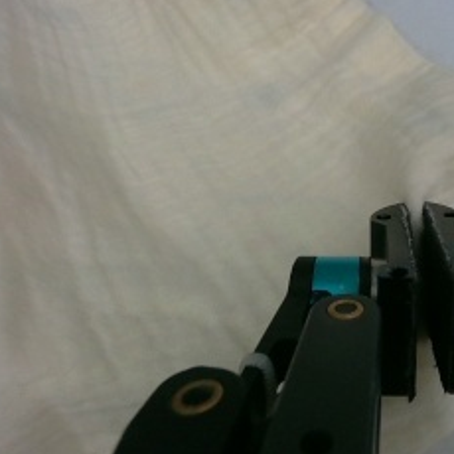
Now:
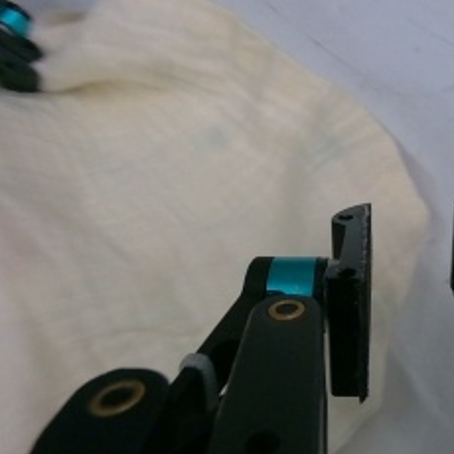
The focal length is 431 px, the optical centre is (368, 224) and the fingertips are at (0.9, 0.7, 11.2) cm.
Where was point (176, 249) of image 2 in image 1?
[205, 220]
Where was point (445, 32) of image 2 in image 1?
out of view
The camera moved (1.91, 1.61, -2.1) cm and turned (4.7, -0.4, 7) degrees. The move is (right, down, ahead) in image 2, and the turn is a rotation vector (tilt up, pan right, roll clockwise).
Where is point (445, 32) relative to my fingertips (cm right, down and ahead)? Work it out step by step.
In image 1: out of view, so can't triangulate
Estimated depth ~ 18.6 cm
Right of the camera = (x - centre x) * depth / focal length = (445 - 368) * 18.6 / 431 = 3.3 cm
Down from the camera = (y - centre y) * depth / focal length = (32 - 224) * 18.6 / 431 = -8.3 cm
Offset = (right, down, depth) - fingertips = (3.3, -8.3, 18.6) - (0.9, 0.7, 11.2) = (2.4, -9.0, 7.4) cm
Between the fingers? no
